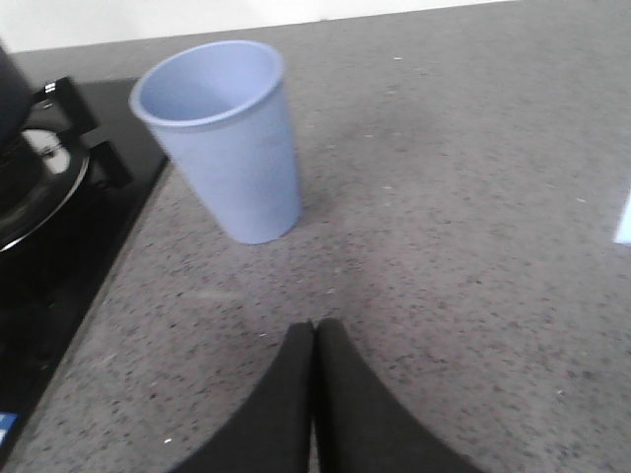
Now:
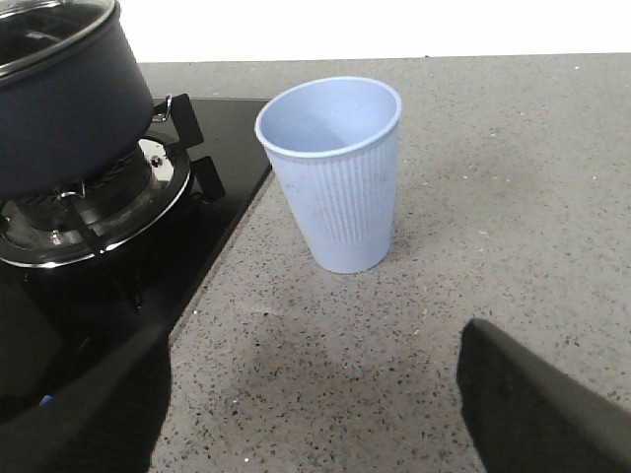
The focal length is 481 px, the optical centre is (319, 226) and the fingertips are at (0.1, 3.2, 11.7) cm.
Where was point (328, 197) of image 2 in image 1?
[222, 165]
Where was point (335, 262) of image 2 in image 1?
[245, 233]
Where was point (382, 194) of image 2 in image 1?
[278, 158]
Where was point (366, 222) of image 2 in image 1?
[268, 188]
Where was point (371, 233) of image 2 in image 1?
[275, 199]
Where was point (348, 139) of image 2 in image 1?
[233, 104]
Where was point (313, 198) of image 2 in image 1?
[207, 169]
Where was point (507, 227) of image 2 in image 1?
[409, 179]
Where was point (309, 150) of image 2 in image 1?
[191, 118]
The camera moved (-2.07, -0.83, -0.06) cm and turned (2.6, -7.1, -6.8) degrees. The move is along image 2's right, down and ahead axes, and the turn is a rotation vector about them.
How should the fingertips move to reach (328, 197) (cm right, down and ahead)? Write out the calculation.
In image 1: (222, 165)
Lens distortion: small
Without the rotation = (222, 165) rotated by (-2.6, 7.1, 6.8) degrees = (289, 181)
Shift in x = 289 − 328 = -39 px
Pixels from centre = 289 − 319 = -30 px
Depth = (focal length × move right − pixels from centre × move ahead) / shift = (481 × (-2.07) − (-30) × (-0.06)) / (-39) = (-995.67 − 1.8) / (-39) = -997.47 / (-39) = 25.6 cm
Right of the camera = (x − centre x) × depth / focal length = (328 − 319) × 25.6 / 481 = 0.5 cm
Down from the camera = (y − centre y) × depth / focal length = (197 − 226) × 25.6 / 481 = -1.5 cm
Offset = (right, down, depth) − fingertips = (0.5, -1.5, 25.6) − (0.1, 3.2, 11.7) = (0.4, -4.7, 13.9) cm
Would the fingertips close on that exact spot? no
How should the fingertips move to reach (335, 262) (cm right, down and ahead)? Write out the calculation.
In image 1: (245, 233)
Lens distortion: small
Without the rotation = (245, 233) rotated by (-2.6, 7.1, 6.8) degrees = (303, 249)
Shift in x = 303 − 335 = -32 px
Pixels from centre = 303 − 319 = -16 px
Depth = (focal length × move right − pixels from centre × move ahead) / shift = (481 × (-2.07) − (-16) × (-0.06)) / (-32) = (-995.67 − 0.96) / (-32) = -996.63 / (-32) = 31.1 cm
Right of the camera = (x − centre x) × depth / focal length = (335 − 319) × 31.1 / 481 = 1.0 cm
Down from the camera = (y − centre y) × depth / focal length = (262 − 226) × 31.1 / 481 = 2.3 cm
Offset = (right, down, depth) − fingertips = (1.0, 2.3, 31.1) − (0.1, 3.2, 11.7) = (0.9, -0.9, 19.4) cm
Would the fingertips close on that exact spot? no
